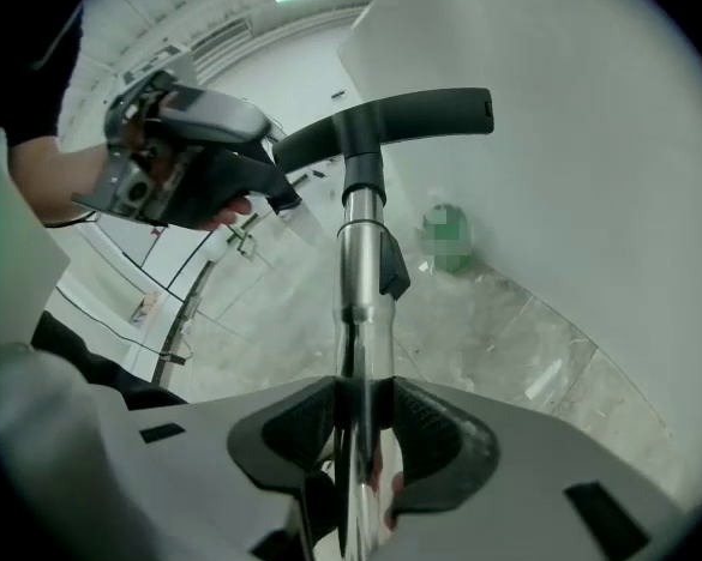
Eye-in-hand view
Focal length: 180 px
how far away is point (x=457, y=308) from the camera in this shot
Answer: About 0.370 m
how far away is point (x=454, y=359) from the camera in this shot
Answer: About 0.312 m
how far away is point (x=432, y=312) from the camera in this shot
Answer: About 0.398 m
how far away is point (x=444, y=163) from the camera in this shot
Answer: About 0.305 m
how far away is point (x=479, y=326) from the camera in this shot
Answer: About 0.321 m
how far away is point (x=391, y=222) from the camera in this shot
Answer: About 0.735 m
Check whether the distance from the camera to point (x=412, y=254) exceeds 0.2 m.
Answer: Yes
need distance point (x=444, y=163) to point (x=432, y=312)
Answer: About 0.325 m
